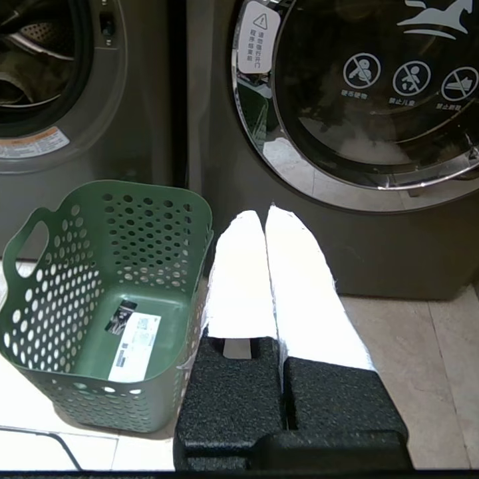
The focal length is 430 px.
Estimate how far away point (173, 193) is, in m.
0.82
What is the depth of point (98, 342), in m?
0.91
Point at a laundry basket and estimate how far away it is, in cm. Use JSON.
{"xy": [97, 328], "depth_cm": 92.9}
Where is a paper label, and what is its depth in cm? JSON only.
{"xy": [11, 148], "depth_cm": 81.3}
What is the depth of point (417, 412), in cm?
87.3
